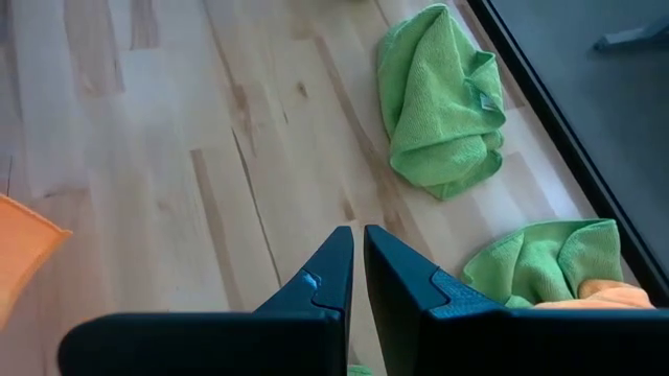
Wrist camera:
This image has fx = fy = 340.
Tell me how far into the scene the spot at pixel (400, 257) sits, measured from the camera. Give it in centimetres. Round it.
8cm

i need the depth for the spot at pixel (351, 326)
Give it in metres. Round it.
0.29m

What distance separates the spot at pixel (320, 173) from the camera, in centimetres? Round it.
34cm

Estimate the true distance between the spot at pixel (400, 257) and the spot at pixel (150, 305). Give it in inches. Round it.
10in

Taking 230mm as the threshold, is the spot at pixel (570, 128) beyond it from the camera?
Yes

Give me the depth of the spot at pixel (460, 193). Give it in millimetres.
359mm

